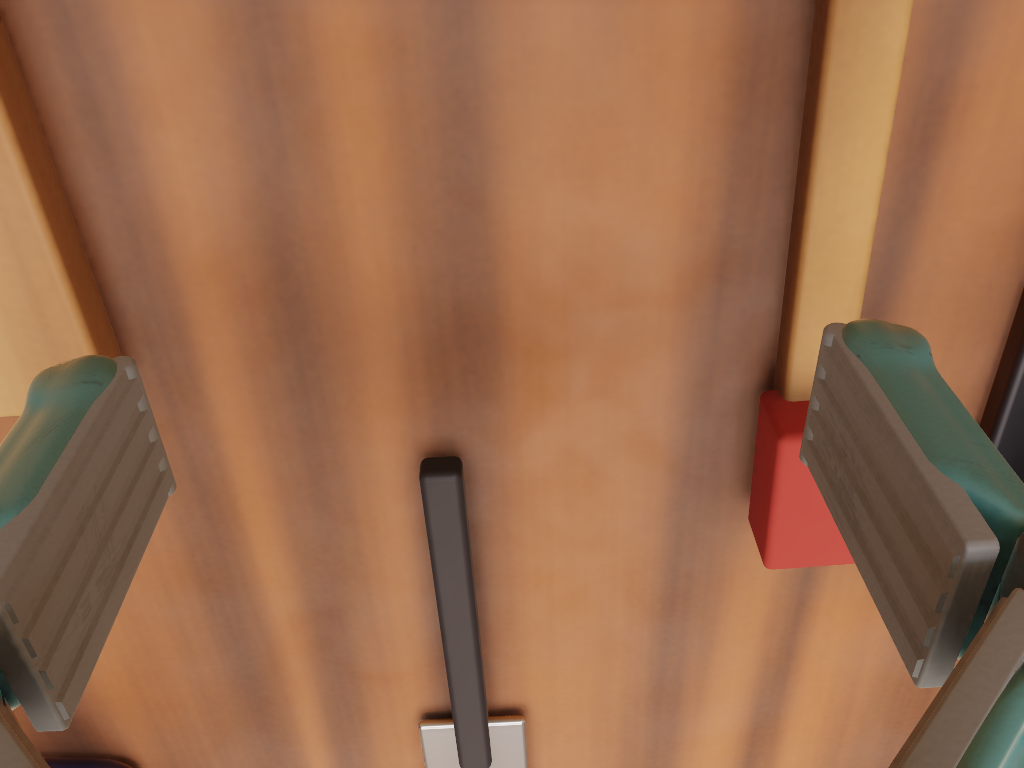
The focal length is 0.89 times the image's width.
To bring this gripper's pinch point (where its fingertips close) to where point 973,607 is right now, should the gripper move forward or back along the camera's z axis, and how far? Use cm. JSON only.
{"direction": "back", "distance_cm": 3.7}

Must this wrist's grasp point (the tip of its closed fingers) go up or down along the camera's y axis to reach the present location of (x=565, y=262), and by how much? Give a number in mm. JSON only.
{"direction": "up", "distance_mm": 28}

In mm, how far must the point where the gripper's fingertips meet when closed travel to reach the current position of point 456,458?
79

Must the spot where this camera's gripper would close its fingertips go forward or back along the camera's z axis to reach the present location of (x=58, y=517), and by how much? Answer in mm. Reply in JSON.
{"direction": "back", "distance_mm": 31}

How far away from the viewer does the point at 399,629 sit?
9.90 inches

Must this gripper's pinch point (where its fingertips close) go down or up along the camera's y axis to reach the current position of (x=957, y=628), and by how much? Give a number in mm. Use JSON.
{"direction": "down", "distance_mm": 24}

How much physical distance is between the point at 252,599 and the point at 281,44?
146 mm

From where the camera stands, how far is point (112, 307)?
0.19 metres

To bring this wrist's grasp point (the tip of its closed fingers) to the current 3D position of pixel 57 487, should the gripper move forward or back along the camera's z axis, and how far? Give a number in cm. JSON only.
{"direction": "back", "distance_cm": 3.0}

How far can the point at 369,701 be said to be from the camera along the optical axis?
0.886 ft

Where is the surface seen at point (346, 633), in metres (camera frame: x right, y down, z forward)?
(-0.045, 0.069, 0.252)

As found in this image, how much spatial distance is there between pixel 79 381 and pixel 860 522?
104mm

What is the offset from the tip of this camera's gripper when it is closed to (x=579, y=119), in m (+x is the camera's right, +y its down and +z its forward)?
(0.017, -0.052, 0.033)

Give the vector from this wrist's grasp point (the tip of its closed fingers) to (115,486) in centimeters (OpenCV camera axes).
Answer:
(-4.8, 1.0, -1.7)

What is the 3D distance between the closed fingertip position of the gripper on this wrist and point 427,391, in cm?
7.0

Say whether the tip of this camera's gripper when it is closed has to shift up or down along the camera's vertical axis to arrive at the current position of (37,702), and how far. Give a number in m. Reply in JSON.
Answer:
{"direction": "down", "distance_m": 0.033}

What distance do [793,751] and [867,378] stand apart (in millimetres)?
213

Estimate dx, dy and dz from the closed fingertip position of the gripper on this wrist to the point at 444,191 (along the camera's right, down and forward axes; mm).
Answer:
(-9, -40, 40)

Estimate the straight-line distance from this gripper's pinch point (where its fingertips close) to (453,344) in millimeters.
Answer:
63

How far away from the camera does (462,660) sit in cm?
24.7
